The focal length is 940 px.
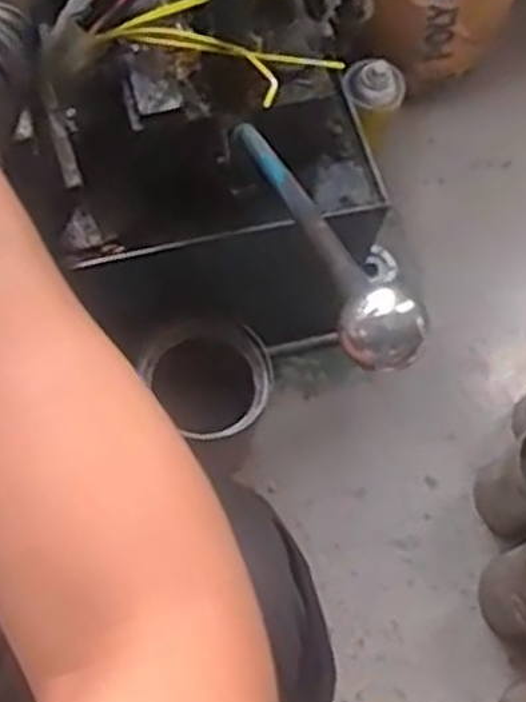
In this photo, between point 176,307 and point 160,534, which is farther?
point 176,307

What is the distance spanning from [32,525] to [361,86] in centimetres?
71.7

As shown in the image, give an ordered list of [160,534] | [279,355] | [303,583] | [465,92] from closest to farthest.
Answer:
[160,534], [303,583], [279,355], [465,92]

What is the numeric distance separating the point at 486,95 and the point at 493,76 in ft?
0.09

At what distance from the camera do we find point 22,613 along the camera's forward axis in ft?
1.16

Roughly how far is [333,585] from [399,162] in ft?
1.55

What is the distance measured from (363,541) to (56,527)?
64.0 cm

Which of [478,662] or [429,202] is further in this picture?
[429,202]

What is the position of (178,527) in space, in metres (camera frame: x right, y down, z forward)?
(-0.031, 0.065, 0.340)

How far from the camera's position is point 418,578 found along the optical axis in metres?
0.95

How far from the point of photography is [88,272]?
772 mm

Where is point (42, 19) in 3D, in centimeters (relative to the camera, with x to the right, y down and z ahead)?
(-18.0, -27.0, 76.3)

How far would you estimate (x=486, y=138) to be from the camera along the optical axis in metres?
1.12

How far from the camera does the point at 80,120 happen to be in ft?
2.70

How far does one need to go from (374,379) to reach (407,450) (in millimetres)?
82

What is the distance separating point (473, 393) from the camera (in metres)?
1.03

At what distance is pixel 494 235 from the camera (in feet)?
3.56

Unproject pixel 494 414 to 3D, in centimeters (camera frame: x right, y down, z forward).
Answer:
(24.8, 6.9, 102.3)

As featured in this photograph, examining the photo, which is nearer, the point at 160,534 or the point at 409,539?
the point at 160,534

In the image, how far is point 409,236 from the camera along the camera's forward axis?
1.05 meters

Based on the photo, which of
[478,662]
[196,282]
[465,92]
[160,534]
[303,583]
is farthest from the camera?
[465,92]

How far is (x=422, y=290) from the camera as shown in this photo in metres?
1.04

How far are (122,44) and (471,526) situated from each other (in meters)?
0.58
